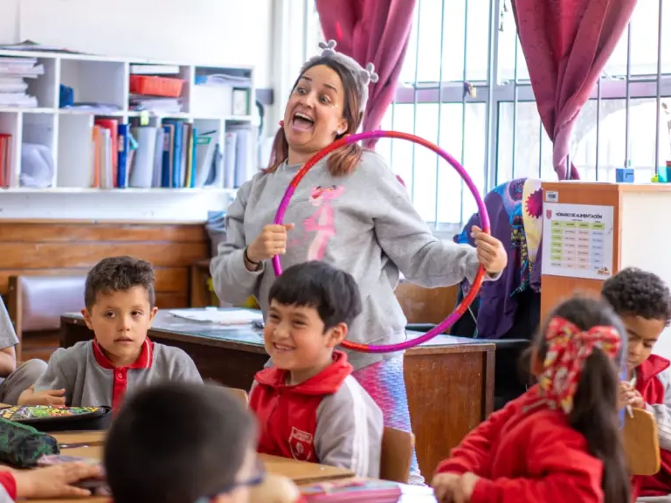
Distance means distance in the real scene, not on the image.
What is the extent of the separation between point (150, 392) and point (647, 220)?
9.86 feet

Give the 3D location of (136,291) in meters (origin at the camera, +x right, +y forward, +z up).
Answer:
(-0.52, 2.98, -0.10)

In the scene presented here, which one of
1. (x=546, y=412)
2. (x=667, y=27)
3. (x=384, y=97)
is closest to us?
(x=546, y=412)

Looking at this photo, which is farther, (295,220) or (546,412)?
(295,220)

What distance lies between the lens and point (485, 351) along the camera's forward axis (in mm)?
4290

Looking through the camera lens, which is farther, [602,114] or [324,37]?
[324,37]

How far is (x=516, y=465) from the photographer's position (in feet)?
6.34

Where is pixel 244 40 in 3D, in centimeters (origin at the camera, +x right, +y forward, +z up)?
(-55, 694, 128)

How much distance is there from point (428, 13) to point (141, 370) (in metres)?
3.74

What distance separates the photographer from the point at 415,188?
6.31m

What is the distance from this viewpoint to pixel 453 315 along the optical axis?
3.05m

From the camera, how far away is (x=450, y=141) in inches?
239

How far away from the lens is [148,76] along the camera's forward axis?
6.35m

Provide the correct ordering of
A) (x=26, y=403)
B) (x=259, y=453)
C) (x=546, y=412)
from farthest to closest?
(x=26, y=403)
(x=259, y=453)
(x=546, y=412)

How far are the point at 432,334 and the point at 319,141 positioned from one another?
1.92 ft

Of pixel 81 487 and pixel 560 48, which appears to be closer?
pixel 81 487

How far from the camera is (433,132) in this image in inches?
244

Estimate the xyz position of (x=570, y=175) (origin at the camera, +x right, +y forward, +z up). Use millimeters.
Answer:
(1036, 5067, 332)

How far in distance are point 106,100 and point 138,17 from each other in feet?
1.90

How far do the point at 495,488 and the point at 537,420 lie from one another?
0.13m

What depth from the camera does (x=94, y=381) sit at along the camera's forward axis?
2.91 metres

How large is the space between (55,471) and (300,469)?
0.44 metres

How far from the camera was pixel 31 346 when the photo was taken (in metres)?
6.05
